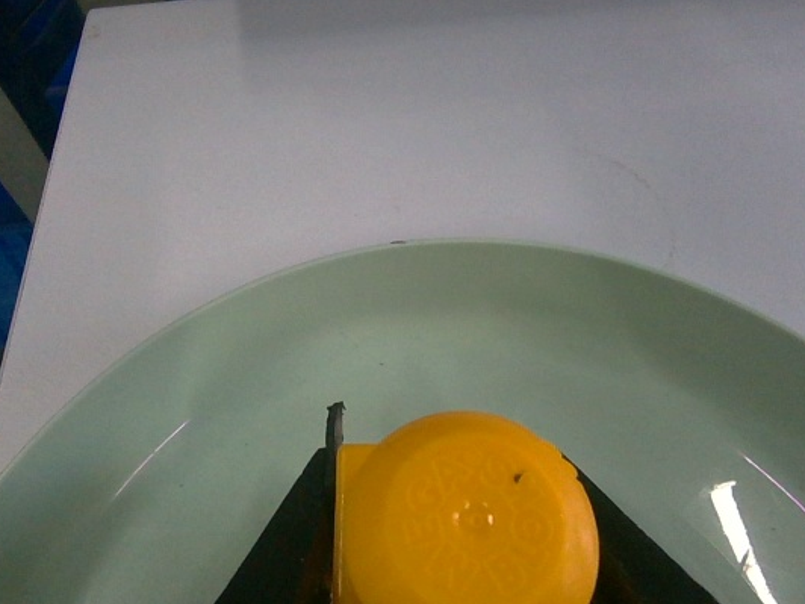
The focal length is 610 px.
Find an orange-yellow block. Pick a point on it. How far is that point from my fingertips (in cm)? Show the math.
Where the fingertips would meet: at (432, 475), depth ≈ 10.0 cm
Orange-yellow block: at (465, 568), depth ≈ 6.6 cm
Ahead = object depth − fingertip depth = 6.6 − 10.0 = -3.4 cm
Right of the fingertips ≈ 0.1 cm
Down from the fingertips ≈ 0.2 cm
Total distance = √(ahead² + right² + down²) = √((-3.4)² + 0.1² + 0.2²) = 3.4 cm
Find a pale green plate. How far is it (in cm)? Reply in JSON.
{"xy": [186, 417], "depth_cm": 12.5}
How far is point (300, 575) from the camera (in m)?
0.07
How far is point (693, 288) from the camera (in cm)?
11.6
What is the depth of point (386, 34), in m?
0.21
